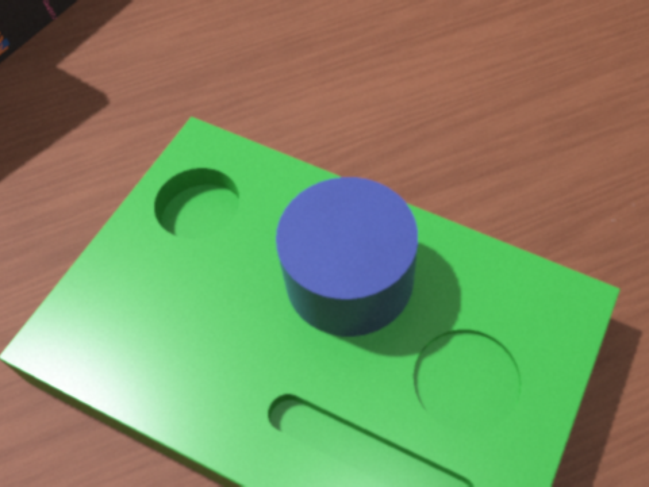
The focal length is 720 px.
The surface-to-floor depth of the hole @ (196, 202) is 1.4 centimetres.
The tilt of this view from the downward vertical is 31 deg.
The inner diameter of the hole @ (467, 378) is 4.2 centimetres.
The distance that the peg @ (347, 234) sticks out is 3.5 centimetres.
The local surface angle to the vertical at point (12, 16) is 0 deg.
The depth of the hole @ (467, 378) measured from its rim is 0.3 centimetres.
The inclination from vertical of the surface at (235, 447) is 90 deg.
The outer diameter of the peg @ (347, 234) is 5.4 centimetres.
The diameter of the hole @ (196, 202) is 3.8 centimetres.
